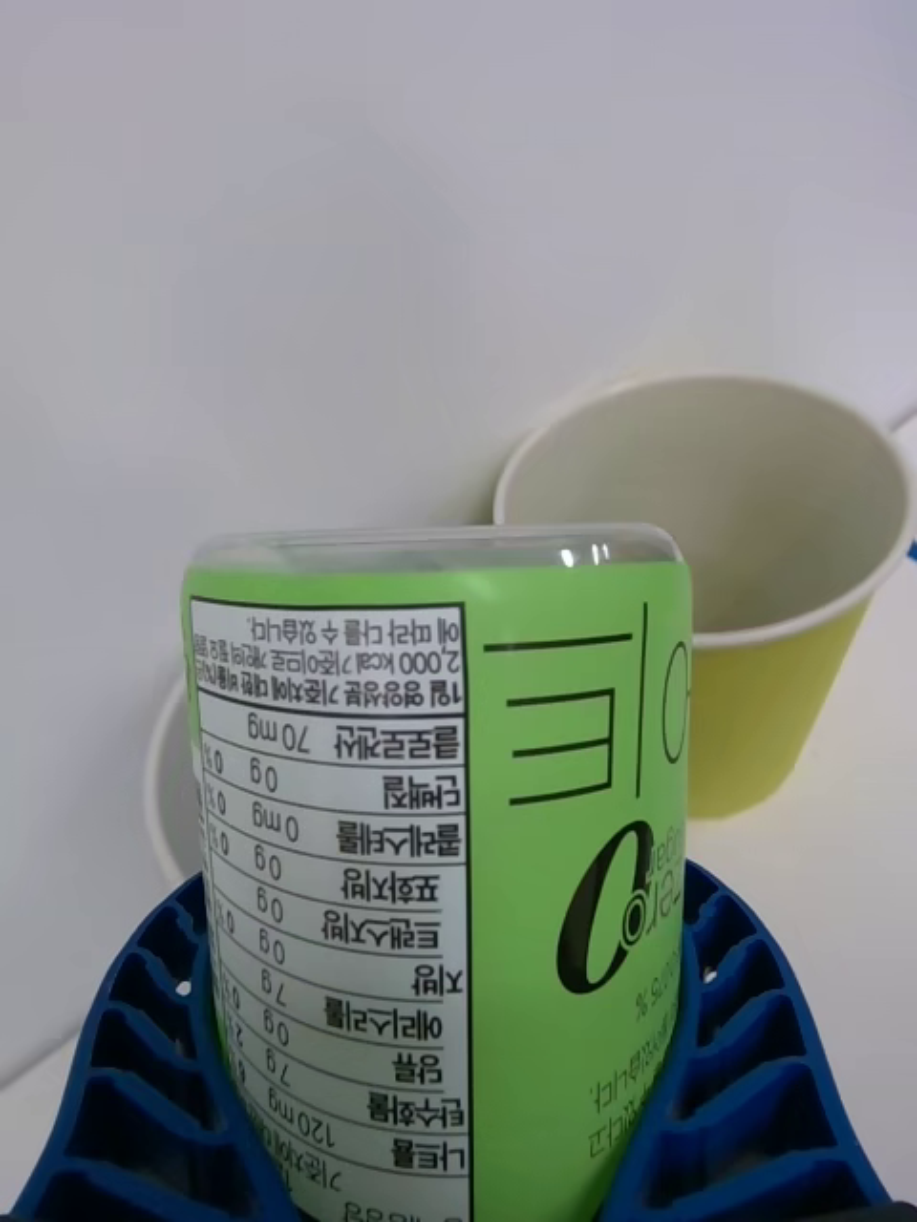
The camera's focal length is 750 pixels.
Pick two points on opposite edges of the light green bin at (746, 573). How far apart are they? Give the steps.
True size ≈ 20.4 cm
Opposite edges: (628, 385), (830, 686)
Size in pixels = √((830 − 628)² + (686 − 385)²) = 362 px
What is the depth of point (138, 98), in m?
0.259
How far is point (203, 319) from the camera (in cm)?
31.0
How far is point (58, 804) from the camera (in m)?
0.391
